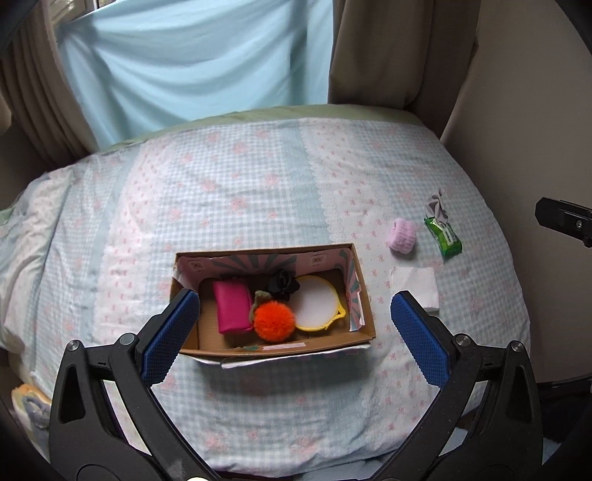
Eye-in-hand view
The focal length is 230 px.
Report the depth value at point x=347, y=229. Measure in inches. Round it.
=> ~20 in
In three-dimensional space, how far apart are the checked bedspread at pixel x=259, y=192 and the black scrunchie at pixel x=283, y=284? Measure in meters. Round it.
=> ~0.27 m
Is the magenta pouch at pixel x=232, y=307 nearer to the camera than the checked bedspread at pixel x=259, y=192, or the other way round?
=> the magenta pouch
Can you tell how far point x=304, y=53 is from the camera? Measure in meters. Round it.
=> ~0.79 m
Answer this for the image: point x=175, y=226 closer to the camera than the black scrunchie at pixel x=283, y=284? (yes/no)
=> no
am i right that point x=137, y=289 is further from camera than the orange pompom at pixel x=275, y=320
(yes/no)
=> yes
